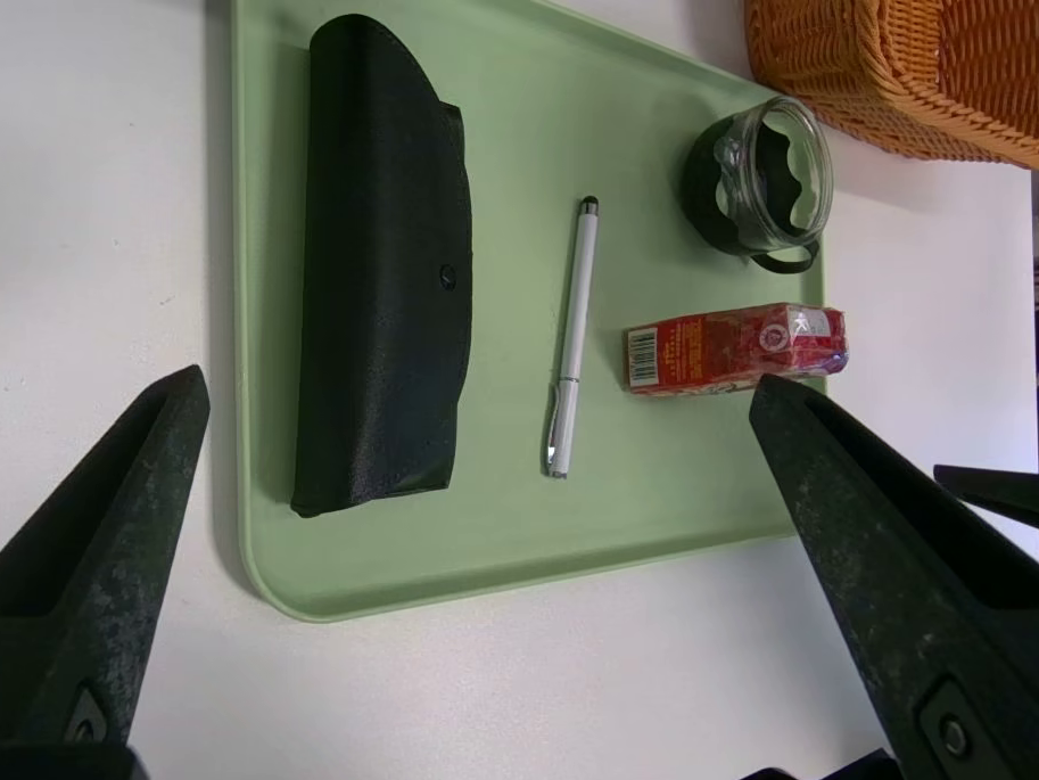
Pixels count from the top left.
Query: Relative to the white pen near x=570, y=368, tell me if the orange basket near x=945, y=109 is right or left in the image.
Result: right
Query: Seen in the photo, is the orange basket near x=945, y=109 positioned left or right of the tray near x=590, y=106?
Result: right
Query: If you start at the tray near x=590, y=106 and move toward the white pen near x=570, y=368 in the picture, do you go down or up?
Result: down
Query: Compared with the cup near x=757, y=186, which side is the orange basket near x=945, y=109 on in the image, left or right?
Result: right
Query: The gripper's maximum opening is 7 in. Is the cup near x=757, y=186 narrow enough to go between the fingers?
Result: yes
Query: vertically in the picture, does the white pen near x=570, y=368 go down or up to reach the cup near x=757, y=186?
Result: up
